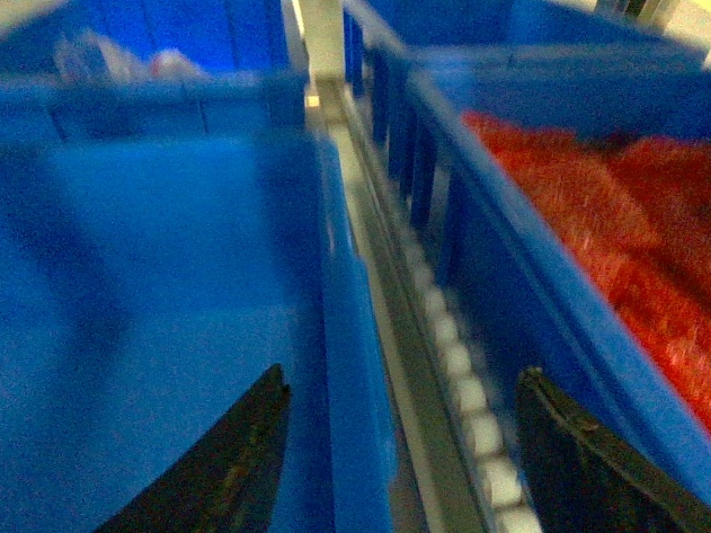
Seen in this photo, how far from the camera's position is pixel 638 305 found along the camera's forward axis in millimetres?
317

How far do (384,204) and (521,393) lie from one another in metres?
0.515

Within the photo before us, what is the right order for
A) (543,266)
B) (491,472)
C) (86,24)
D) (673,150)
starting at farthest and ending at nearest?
1. (86,24)
2. (673,150)
3. (491,472)
4. (543,266)

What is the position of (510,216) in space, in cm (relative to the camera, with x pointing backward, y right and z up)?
(-25.7, 8.9, 2.8)

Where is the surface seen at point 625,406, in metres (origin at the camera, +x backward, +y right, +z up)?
(-0.167, 0.102, -0.053)

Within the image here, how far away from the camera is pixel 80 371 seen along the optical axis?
0.362 meters

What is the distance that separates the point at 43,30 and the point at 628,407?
2.617 ft

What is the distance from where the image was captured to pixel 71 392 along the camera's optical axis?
35.0cm

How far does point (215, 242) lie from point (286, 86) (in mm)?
183

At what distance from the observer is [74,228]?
33.5 cm

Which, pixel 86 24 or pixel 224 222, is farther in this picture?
pixel 86 24

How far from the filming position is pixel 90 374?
360 millimetres

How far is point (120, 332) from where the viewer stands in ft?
1.268

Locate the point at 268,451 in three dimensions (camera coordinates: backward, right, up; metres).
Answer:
(-0.079, -0.015, -0.033)

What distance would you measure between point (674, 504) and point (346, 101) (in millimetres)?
918

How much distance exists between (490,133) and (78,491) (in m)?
0.463

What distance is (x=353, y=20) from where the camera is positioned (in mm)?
723

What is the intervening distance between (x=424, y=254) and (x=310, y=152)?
235 millimetres

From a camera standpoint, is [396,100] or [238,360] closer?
[238,360]

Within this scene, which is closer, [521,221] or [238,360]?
[521,221]

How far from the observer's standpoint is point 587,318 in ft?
0.633

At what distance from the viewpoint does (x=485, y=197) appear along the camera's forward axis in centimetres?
29.2

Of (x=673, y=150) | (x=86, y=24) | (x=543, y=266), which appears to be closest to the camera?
(x=543, y=266)
